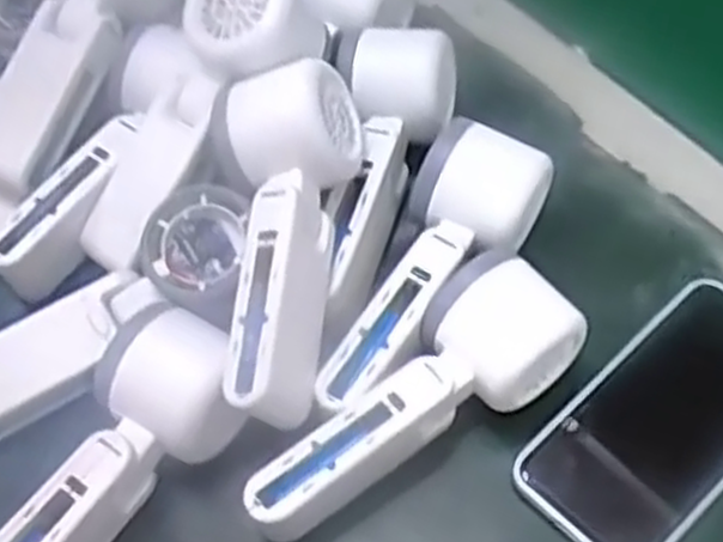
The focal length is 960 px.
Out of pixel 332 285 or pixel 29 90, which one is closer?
pixel 332 285

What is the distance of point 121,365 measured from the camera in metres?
0.406

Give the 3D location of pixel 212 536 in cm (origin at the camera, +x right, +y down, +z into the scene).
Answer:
(-6.5, 11.7, 41.5)

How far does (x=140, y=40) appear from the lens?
49.8 cm

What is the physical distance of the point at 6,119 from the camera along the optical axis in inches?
18.79

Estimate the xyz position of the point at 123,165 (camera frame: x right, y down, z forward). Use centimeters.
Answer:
(-11.6, -5.1, 47.7)

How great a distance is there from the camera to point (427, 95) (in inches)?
19.36

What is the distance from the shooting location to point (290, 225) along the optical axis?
0.411m

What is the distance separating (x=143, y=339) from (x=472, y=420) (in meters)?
0.150

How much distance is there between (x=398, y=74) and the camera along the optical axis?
19.32 inches

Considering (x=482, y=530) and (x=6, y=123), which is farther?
(x=6, y=123)

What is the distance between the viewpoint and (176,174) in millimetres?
461

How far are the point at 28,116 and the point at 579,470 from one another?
31.0 centimetres

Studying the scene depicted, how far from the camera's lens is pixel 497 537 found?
0.407 meters

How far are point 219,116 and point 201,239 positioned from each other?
56 mm

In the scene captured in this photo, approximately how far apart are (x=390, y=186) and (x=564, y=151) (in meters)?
0.103

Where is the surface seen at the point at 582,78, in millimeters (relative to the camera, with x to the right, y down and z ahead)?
(125, -108, 549)

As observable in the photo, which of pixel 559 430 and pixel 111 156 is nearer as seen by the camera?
pixel 559 430

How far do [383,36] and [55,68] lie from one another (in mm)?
163

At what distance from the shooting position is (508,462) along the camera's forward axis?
42.1 cm

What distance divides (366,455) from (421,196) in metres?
0.134
